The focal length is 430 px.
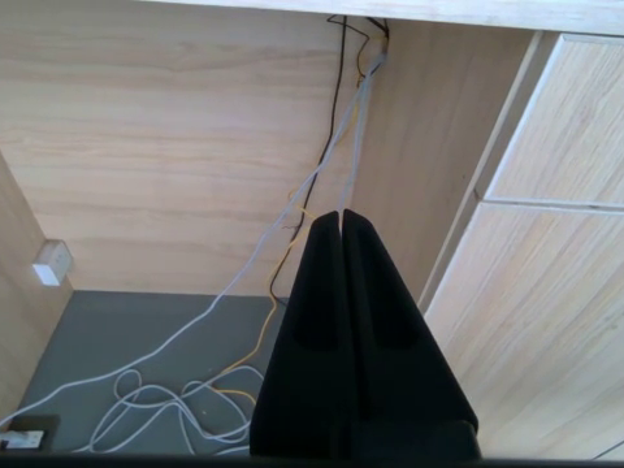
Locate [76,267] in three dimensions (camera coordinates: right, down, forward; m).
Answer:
(-0.614, 0.087, 1.101)

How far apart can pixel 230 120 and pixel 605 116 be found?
63.2 centimetres

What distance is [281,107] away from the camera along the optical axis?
787 mm

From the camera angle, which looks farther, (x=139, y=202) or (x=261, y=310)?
(x=261, y=310)

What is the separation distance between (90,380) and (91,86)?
670 millimetres

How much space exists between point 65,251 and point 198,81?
1.900 feet

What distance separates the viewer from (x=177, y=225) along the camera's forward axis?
1001 millimetres

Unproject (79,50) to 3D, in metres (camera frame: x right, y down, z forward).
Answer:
(-0.392, -0.309, 0.724)

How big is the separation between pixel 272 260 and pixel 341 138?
386 millimetres

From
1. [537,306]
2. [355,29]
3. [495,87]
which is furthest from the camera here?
[355,29]

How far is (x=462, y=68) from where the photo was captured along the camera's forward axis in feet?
1.244

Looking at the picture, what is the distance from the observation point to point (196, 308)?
1127 mm

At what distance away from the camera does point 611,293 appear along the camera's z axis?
405mm

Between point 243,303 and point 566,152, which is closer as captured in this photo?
point 566,152

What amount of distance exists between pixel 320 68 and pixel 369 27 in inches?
4.11

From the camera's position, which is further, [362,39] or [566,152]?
[362,39]

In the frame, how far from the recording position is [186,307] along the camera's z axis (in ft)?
3.703

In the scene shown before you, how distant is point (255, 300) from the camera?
3.769 ft

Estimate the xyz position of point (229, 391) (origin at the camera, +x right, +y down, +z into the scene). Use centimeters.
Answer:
(-19.8, 37.3, 100.1)

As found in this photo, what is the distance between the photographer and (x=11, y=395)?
0.932 meters

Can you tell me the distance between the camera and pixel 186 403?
0.982 m

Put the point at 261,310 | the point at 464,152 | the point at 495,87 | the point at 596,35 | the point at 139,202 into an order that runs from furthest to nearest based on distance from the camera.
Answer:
the point at 261,310
the point at 139,202
the point at 464,152
the point at 495,87
the point at 596,35

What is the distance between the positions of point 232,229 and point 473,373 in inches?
25.68
